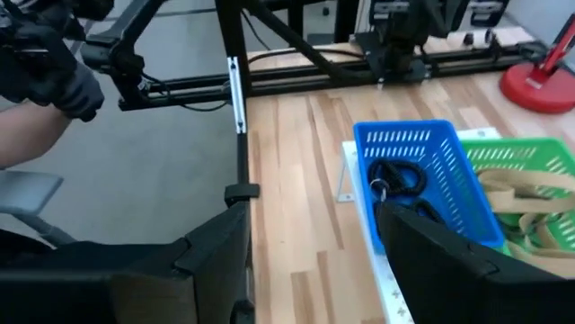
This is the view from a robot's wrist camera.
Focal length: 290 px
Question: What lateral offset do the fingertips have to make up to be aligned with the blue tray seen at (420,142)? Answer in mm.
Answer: Probably 149 mm right.

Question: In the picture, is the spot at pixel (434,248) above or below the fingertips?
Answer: In the picture, the spot at pixel (434,248) is below the fingertips.

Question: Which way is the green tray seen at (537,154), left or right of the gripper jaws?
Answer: I'm going with right.

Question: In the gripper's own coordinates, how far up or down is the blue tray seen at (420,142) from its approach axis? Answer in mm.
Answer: The gripper's vertical error to the blue tray seen at (420,142), expressed in its own frame, is 45 mm down.

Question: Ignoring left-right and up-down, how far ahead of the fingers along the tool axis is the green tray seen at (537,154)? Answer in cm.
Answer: Still 21.5 cm.

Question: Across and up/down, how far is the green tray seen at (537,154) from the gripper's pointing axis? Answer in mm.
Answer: It's 272 mm right and 49 mm down in the gripper's frame.

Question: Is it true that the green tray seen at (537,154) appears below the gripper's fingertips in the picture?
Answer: No.

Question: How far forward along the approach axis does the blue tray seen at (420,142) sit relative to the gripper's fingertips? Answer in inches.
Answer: 9.6 in ahead.

